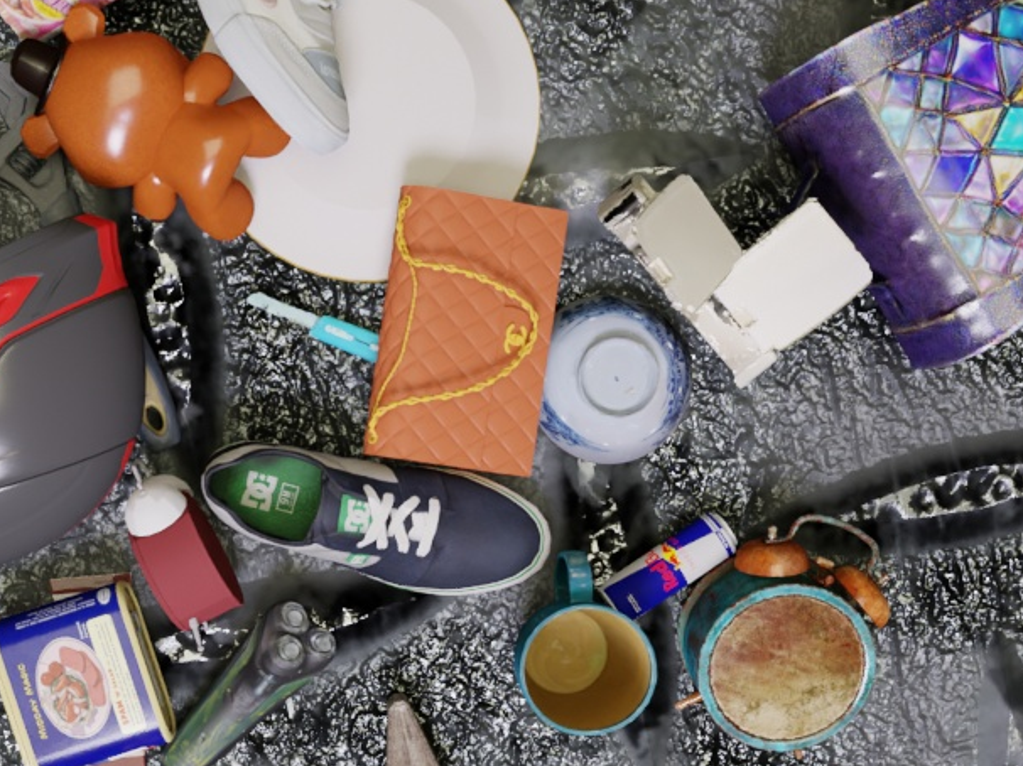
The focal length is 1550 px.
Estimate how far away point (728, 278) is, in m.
0.878
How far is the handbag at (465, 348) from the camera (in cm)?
99.5
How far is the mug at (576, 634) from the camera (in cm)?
100.1
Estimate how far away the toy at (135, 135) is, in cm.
97.6
